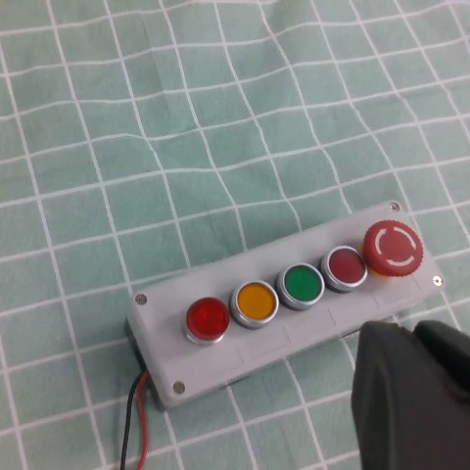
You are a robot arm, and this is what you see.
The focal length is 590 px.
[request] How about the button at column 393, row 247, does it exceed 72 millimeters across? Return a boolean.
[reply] False
